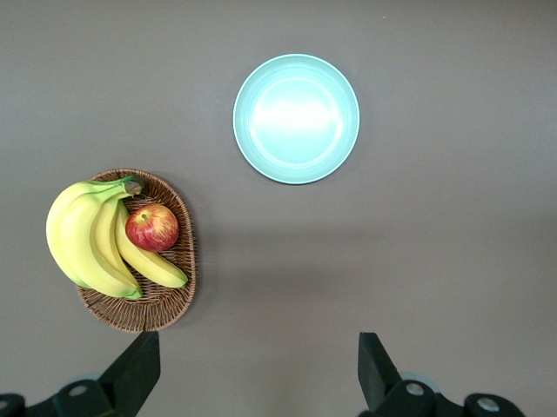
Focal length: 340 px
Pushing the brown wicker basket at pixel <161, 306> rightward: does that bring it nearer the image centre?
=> Yes
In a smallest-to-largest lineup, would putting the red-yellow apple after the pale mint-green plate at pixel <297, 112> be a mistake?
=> Yes
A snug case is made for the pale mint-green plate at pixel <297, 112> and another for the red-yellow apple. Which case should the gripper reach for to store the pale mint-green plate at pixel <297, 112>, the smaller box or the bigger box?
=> The bigger box
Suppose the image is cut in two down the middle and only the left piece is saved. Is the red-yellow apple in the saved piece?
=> Yes
